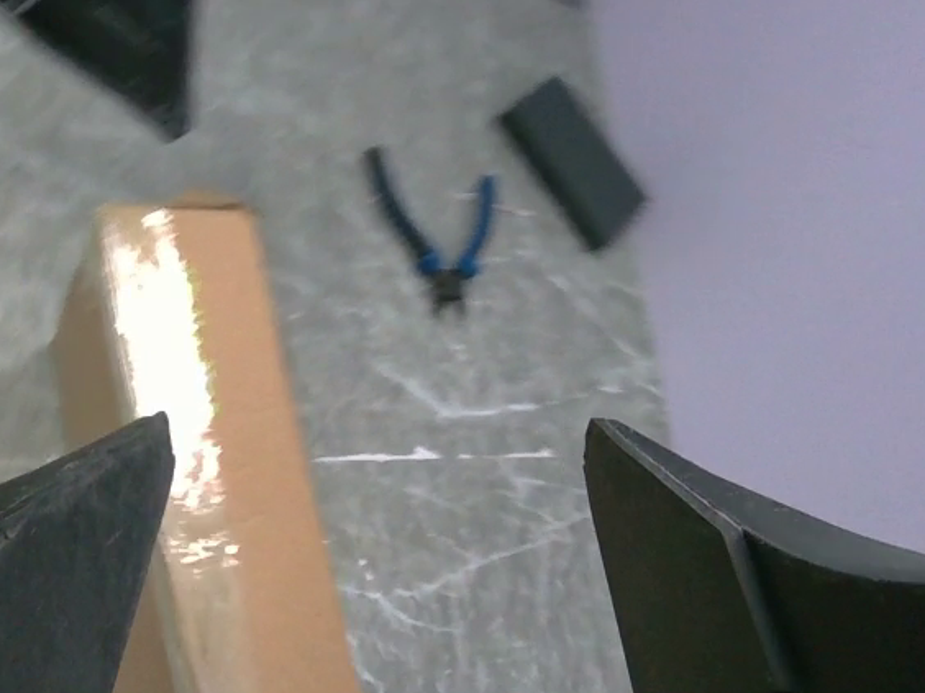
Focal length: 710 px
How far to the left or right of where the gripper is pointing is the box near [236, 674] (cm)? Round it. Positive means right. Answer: -5
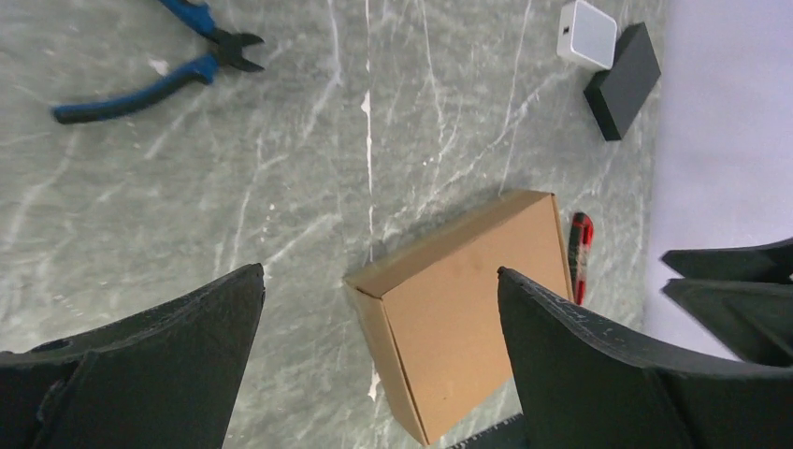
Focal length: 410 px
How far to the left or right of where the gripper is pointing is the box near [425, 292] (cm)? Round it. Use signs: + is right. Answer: 3
